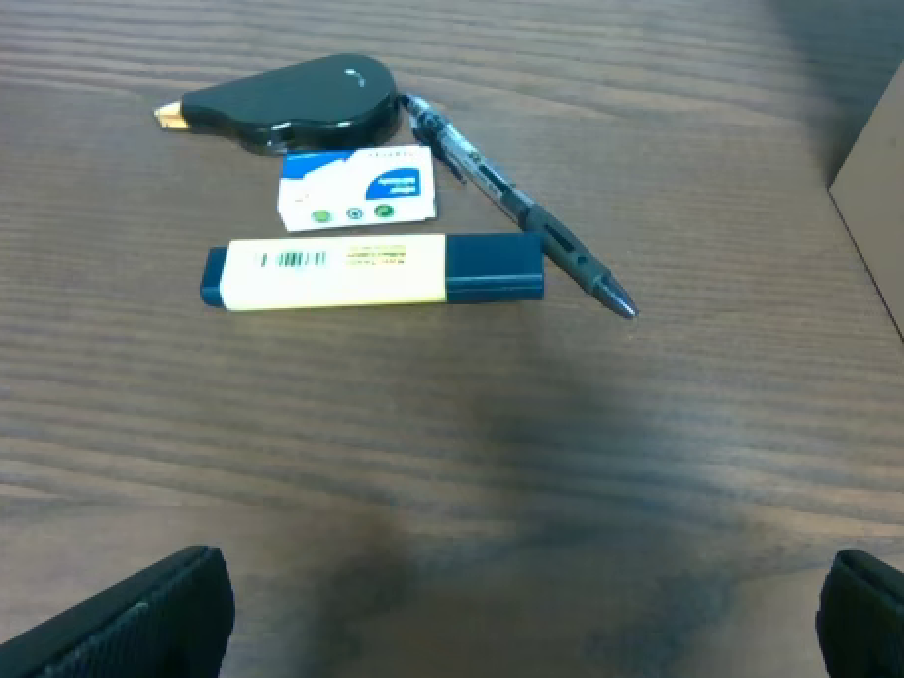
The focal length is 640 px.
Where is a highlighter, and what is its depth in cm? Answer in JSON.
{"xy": [315, 273], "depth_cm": 21.5}
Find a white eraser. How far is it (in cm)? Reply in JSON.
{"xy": [347, 188], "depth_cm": 23.3}
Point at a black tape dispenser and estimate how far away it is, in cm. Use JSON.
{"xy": [315, 105], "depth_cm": 25.3}
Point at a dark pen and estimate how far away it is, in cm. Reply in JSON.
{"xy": [434, 131], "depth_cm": 26.0}
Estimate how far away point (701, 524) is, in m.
0.190
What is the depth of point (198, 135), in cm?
26.7
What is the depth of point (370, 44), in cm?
30.2
